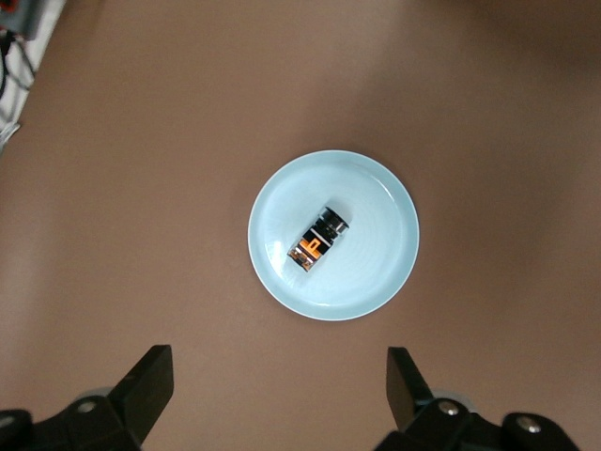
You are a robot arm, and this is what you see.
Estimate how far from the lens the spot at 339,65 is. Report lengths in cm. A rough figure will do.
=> 40cm.
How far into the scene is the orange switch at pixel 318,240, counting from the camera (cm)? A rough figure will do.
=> 37cm.
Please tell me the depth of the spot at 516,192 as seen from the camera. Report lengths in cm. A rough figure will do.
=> 40cm.
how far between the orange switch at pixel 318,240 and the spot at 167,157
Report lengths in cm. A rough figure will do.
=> 19cm.
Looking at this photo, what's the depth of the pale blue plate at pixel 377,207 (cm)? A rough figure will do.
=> 40cm.
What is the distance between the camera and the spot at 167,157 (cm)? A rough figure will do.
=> 41cm.
